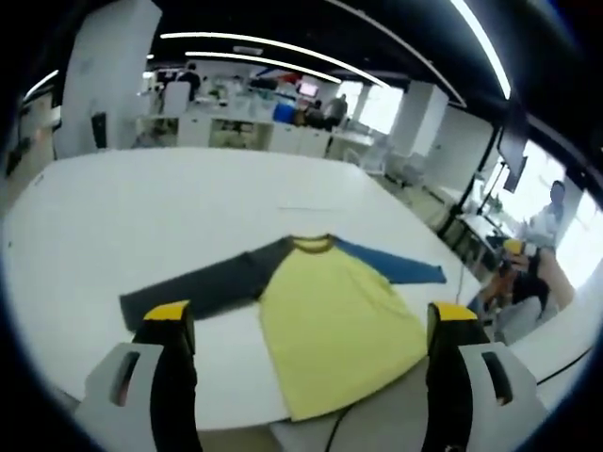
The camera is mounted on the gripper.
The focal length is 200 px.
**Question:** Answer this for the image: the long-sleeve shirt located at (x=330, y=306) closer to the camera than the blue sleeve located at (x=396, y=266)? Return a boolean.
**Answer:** true

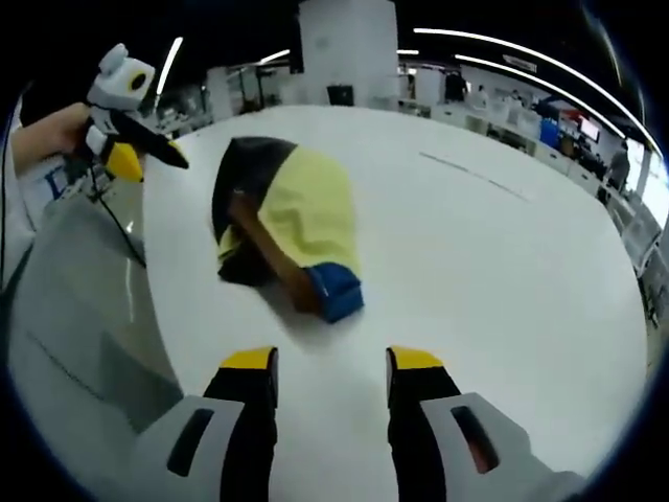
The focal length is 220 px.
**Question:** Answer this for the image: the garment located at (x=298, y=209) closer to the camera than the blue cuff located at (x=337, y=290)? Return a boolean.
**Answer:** false

